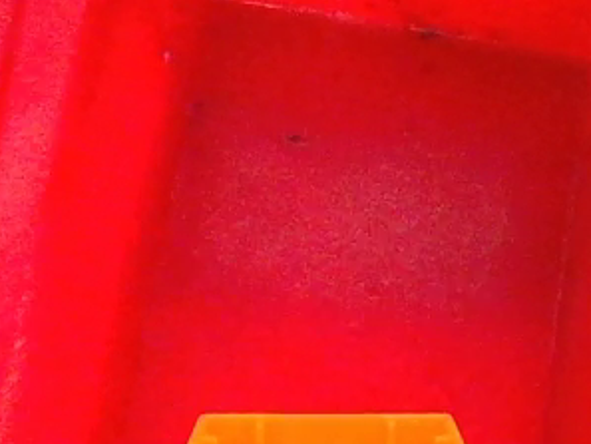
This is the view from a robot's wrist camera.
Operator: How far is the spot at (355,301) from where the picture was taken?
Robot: 18.9 cm.
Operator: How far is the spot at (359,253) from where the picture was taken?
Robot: 19.1 cm.
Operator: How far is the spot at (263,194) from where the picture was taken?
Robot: 19.4 cm.
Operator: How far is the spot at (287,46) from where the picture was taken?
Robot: 20.1 cm.
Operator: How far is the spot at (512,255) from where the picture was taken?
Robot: 19.1 cm.
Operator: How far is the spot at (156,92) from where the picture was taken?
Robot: 16.8 cm.
